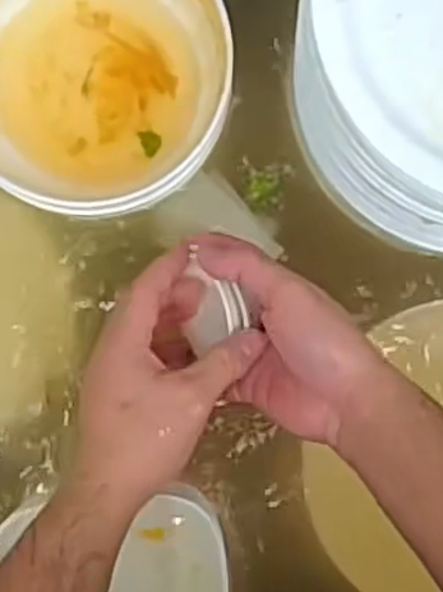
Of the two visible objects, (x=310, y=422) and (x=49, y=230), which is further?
(x=49, y=230)

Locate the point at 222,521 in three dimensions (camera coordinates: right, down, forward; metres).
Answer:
(0.001, 0.149, 0.553)

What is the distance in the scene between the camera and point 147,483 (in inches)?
17.65

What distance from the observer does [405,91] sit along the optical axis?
1.537 feet

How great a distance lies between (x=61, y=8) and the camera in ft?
1.96

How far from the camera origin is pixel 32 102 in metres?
0.60

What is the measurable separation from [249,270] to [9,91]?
234 mm

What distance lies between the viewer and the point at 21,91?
60.1cm

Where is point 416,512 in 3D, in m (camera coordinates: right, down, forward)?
(0.101, 0.112, 0.427)

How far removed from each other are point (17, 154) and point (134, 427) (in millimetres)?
236

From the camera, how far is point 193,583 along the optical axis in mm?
547

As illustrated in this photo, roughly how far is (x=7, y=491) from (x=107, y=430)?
15.7 centimetres

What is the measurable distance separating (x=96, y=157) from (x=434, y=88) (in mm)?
244

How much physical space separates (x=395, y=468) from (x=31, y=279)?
276mm

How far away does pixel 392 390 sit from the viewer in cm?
44.9

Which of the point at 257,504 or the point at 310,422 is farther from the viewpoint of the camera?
the point at 257,504

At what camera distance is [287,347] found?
471mm

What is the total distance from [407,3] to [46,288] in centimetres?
28.7

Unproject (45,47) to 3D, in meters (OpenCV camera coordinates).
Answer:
(-0.120, -0.168, 0.601)

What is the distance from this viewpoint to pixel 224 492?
0.56 m
